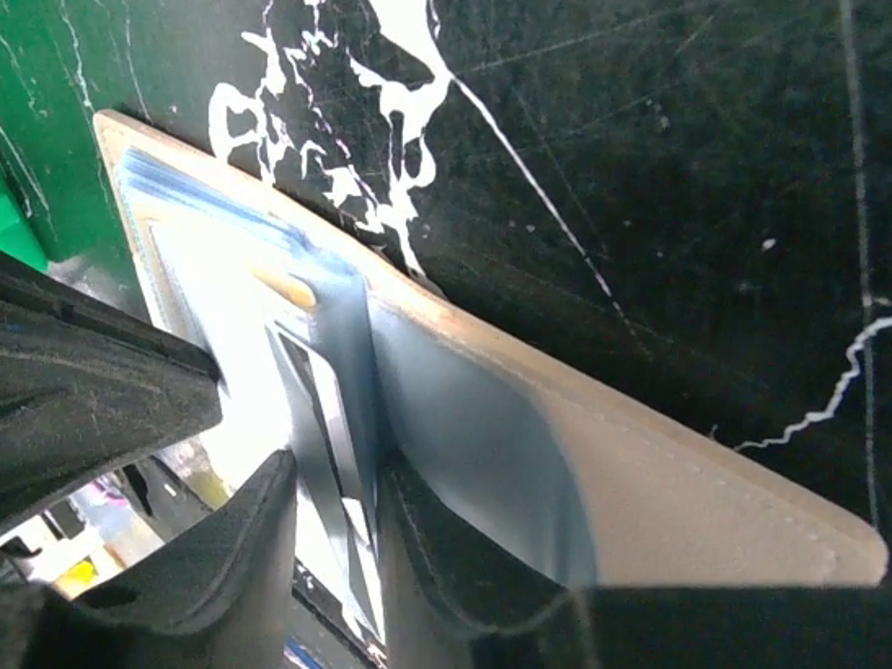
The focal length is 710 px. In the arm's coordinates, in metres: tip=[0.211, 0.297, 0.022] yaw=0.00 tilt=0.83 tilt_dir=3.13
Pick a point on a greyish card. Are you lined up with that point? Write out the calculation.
Greyish card: at (323, 412)
Spot straight below the gripper: (334, 460)
Offset right in the picture ≈ -0.001 m
Offset up in the picture ≈ 0.017 m
Picture right, in the arm's axes = (cos(yaw), sin(yaw)) = (cos(0.00), sin(0.00)) = (1.000, 0.000)
Picture up, in the arm's axes = (-sin(yaw), cos(yaw)) = (0.000, 1.000)
Move = offset right * picture right + offset up * picture up = -0.001 * (1.000, 0.000) + 0.017 * (0.000, 1.000) = (-0.001, 0.017) m
Target = tip + move = (0.211, 0.297) + (-0.001, 0.017) = (0.210, 0.314) m
Length of the move = sqrt((-0.001)^2 + 0.017^2) = 0.017 m
Lined up (within 0.02 m)? 0.017 < 0.02, so yes
